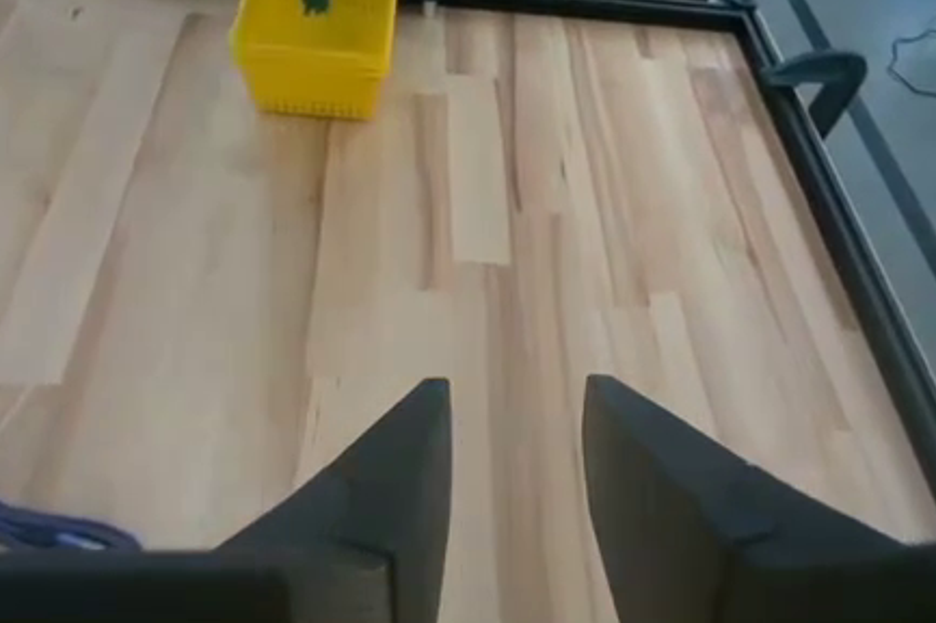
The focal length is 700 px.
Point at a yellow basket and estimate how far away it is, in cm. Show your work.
Location: (312, 57)
Endpoints: (235, 21), (393, 35)
Apparent span = √((393 - 235)² + (35 - 21)²) = 159 px
True span ≈ 11.3 cm
Depth = focal length · true span / apparent span = 700 · 11.3 / 159 = 49.7 cm
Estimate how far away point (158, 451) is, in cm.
38.8
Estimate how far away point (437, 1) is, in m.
0.67
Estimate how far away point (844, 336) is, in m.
0.49
